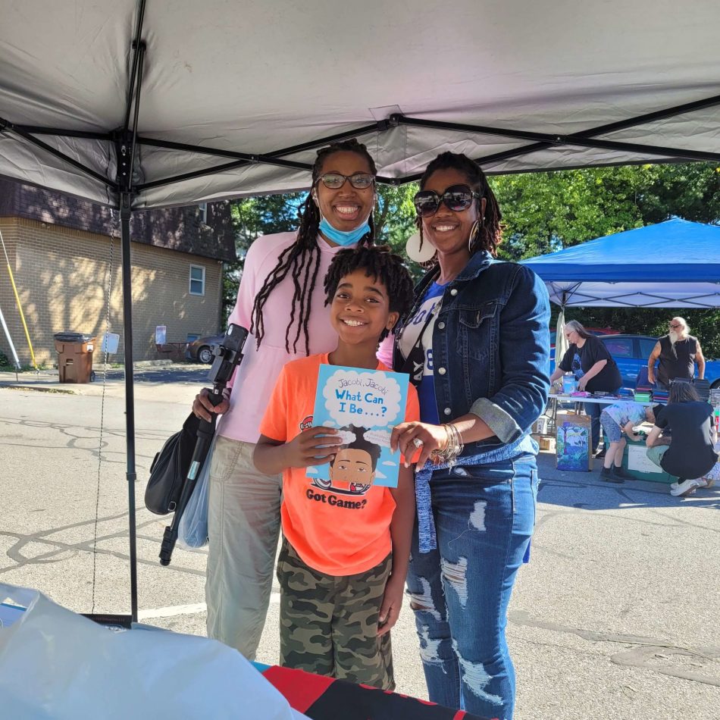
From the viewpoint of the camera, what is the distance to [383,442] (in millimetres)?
1492

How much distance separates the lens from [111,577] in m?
3.77

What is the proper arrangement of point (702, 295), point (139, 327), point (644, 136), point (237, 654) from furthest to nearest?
point (139, 327) → point (702, 295) → point (644, 136) → point (237, 654)

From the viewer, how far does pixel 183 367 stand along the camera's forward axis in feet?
59.4

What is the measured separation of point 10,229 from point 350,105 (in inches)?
643

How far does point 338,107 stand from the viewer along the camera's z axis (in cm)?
243

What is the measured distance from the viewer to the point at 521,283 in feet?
5.60

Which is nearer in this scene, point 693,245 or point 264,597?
point 264,597

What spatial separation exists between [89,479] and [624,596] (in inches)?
196

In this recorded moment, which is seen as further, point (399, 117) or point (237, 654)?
point (399, 117)

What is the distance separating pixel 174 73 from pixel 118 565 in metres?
3.17

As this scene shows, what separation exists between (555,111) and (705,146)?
2.20 ft

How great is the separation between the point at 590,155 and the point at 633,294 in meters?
9.14

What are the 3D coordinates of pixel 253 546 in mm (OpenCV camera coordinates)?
(-360, 629, 1994)

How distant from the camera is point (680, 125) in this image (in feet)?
7.64

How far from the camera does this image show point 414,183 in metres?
3.08

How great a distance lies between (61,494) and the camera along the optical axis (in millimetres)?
5441

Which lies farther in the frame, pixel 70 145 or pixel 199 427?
pixel 70 145

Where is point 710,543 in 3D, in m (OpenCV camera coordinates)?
(2.91, 1.52, 4.89)

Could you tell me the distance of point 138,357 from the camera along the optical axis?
63.2ft

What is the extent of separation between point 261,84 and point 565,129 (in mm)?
1279

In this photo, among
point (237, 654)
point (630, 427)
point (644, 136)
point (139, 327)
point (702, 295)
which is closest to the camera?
point (237, 654)

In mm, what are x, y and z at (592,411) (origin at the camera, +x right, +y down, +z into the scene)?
(3210, 717, 8148)
